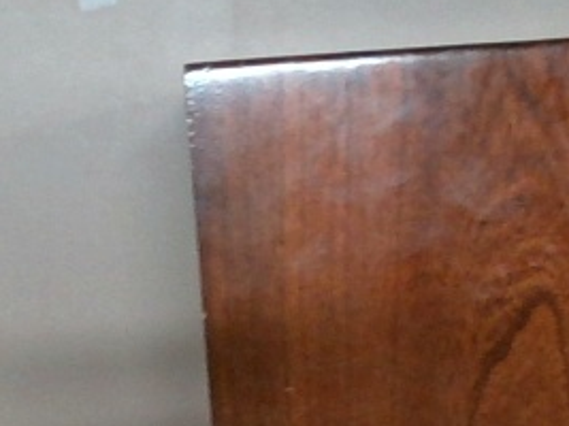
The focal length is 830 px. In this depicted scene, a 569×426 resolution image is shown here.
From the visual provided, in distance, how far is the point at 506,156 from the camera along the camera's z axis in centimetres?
38.5

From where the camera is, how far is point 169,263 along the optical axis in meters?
0.581

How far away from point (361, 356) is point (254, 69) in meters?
0.140

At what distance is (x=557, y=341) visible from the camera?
395 mm

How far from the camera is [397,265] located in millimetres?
383

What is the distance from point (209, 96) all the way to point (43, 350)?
292mm

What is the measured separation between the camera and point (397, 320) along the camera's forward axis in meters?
0.386

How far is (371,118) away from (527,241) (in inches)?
3.62

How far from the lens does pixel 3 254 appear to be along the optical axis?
568 mm

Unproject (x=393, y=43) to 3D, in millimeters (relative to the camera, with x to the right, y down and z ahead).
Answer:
(73, -116, 588)

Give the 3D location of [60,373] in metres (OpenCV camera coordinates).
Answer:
(-0.162, 0.116, 0.578)

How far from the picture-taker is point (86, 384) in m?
0.581

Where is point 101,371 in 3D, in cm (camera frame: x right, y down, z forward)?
(-13.2, 11.5, 58.1)

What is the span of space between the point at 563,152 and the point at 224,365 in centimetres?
18.1

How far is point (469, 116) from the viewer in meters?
0.382

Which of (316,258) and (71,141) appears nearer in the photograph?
(316,258)

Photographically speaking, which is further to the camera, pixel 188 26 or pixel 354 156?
pixel 188 26

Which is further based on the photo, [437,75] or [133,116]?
[133,116]

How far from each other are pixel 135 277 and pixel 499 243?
0.281m

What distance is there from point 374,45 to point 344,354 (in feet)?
0.896

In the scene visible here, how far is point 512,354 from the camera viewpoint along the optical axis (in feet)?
1.289
